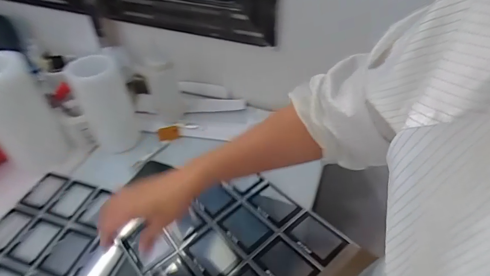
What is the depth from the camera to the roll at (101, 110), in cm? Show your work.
Opposite edges: (85, 56), (129, 149)
Actual size parallel to the image plane ≈ 22.5 cm
Apparent size = √((129 - 85)² + (149 - 56)²) = 103 px
Focal length ≈ 320 px
Distance from the camera = focal length · actual size / apparent size = 320 · 22.5 / 103 = 69.9 cm
